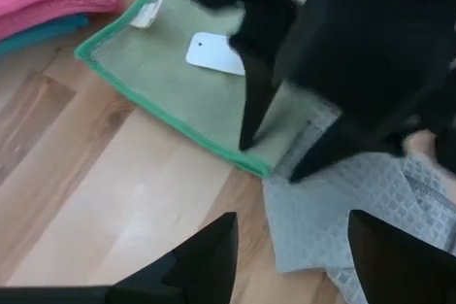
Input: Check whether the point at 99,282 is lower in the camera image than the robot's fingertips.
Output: yes
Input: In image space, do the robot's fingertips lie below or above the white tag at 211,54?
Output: below
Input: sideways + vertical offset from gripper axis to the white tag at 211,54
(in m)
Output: left: 0.051 m and up: 0.056 m
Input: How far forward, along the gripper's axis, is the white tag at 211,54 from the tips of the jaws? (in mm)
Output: about 169 mm
